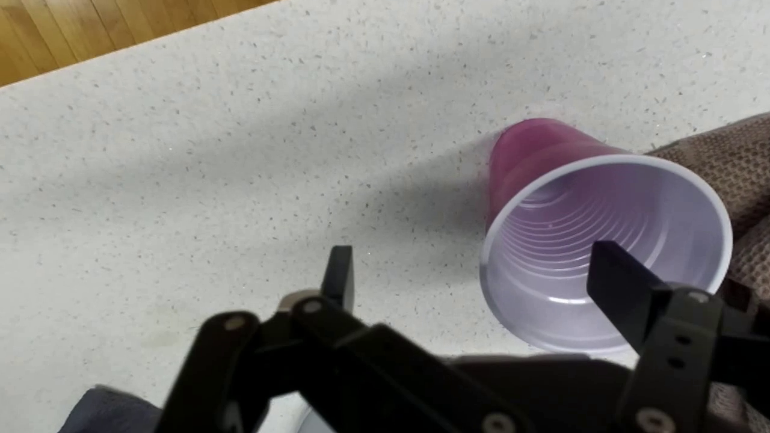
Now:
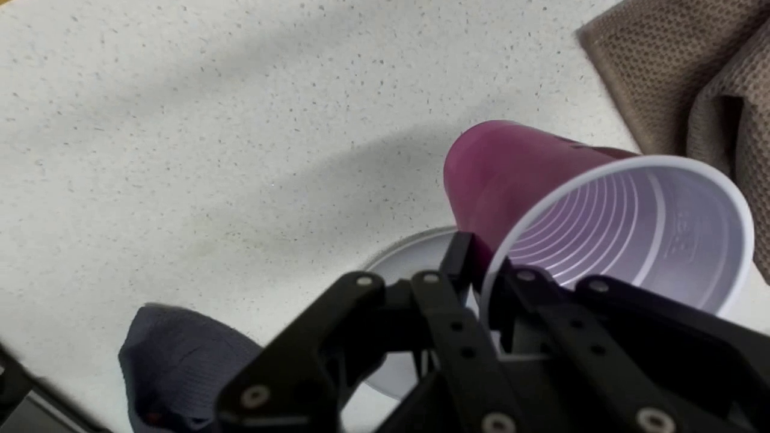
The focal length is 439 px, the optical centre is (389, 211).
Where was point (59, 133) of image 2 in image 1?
[36, 208]
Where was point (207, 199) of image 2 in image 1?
[175, 291]
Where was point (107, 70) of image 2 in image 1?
[93, 157]
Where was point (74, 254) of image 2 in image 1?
[32, 325]
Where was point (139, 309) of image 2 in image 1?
[88, 391]
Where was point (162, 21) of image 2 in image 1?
[153, 120]
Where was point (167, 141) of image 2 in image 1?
[142, 230]
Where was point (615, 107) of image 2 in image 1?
hidden
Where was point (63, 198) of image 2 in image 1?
[30, 269]
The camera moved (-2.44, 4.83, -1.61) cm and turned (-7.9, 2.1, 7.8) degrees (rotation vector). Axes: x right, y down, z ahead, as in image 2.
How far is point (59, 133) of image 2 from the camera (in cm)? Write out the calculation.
Match in image 1: (36, 208)
Lens distortion: small
With the camera's turn undone = (36, 208) rotated by (7.9, -2.1, -7.8) degrees = (6, 197)
Disparity in y = 197 - 133 = 64 px
Pixels from centre = 197 - 211 = -14 px
Depth = (focal length * move down - pixels from centre * move ahead) / disparity = (439 * 4.83 - (-14) * (-1.61)) / 64 = (2120.37 - 22.54) / 64 = 2097.83 / 64 = 32.8 cm
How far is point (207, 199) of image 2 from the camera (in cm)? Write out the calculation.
Match in image 1: (175, 291)
Lens distortion: small
With the camera's turn undone = (175, 291) rotated by (7.9, -2.1, -7.8) degrees = (168, 260)
Disparity in y = 260 - 199 = 61 px
Pixels from centre = 260 - 211 = 49 px
Depth = (focal length * move down - pixels from centre * move ahead) / disparity = (439 * 4.83 - 49 * (-1.61)) / 61 = (2120.37 - (-78.89)) / 61 = 2199.26 / 61 = 36.1 cm
